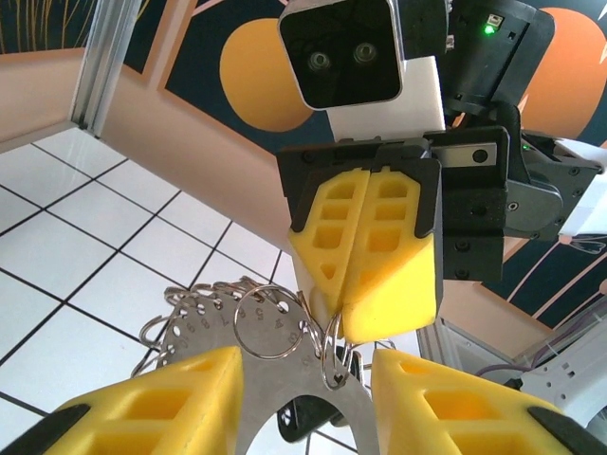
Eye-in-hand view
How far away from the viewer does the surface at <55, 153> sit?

Approx. 21.2 in

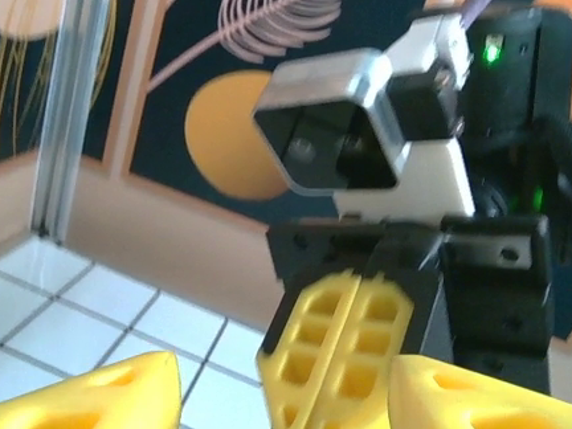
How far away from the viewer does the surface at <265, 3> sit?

Approx. 25.3 in

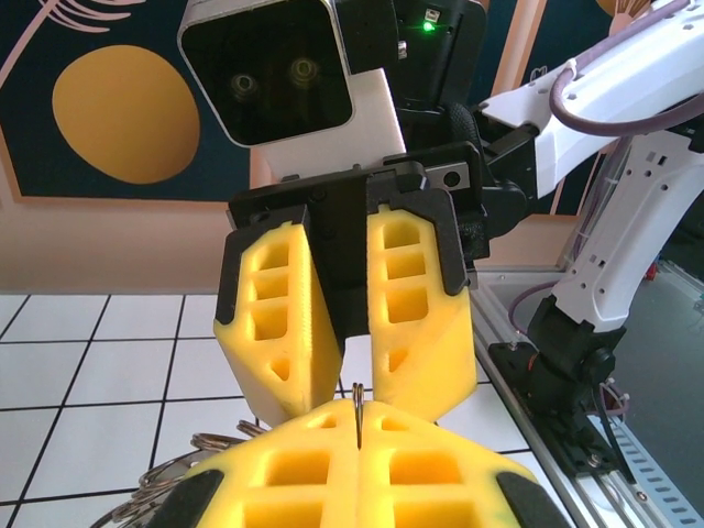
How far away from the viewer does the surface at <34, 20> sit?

Approx. 19.5 in

